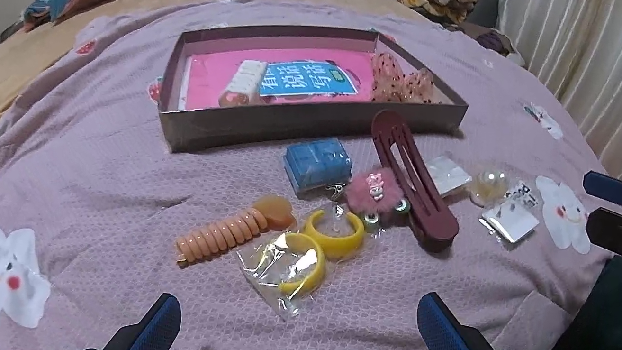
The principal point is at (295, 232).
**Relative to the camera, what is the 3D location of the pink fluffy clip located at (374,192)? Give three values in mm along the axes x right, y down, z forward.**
[51, -17, 186]

